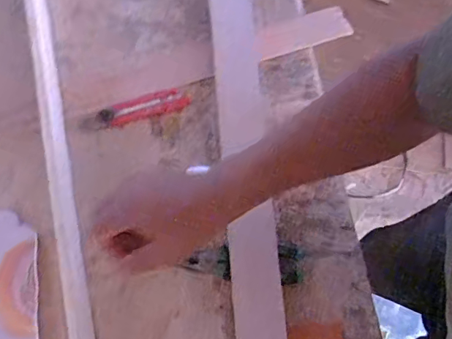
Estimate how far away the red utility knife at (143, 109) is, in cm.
69.0
